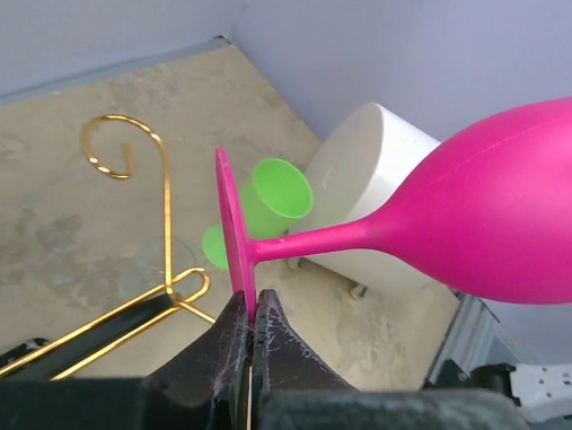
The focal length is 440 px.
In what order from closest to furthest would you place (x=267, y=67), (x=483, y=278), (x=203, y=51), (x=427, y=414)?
(x=427, y=414), (x=483, y=278), (x=203, y=51), (x=267, y=67)

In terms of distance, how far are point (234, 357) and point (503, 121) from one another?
0.127 metres

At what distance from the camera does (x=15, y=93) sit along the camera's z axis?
23.08 inches

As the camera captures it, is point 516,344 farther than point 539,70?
Yes

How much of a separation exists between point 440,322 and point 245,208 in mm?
498

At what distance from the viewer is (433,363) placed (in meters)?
0.757

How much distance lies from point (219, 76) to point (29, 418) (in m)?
0.860

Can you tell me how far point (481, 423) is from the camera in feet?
0.102

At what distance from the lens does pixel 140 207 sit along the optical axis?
602mm

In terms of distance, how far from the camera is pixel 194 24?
2.673ft

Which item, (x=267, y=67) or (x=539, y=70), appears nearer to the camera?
(x=539, y=70)

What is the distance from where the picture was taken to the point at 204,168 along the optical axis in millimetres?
701

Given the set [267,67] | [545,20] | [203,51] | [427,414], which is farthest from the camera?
[267,67]

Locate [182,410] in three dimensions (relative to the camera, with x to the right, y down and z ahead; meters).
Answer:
(-0.010, 0.018, 0.041)

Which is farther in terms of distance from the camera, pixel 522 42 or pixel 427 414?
pixel 522 42

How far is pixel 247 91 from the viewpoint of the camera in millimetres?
858

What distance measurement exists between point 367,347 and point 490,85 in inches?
18.68

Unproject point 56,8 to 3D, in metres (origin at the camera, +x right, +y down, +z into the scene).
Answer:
(-0.288, -0.259, 0.547)

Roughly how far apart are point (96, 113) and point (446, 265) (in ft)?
2.010

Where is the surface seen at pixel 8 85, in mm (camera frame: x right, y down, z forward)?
(-371, -173, 579)

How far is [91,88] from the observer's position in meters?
0.660

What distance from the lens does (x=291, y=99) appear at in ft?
3.080

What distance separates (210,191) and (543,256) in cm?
57.8
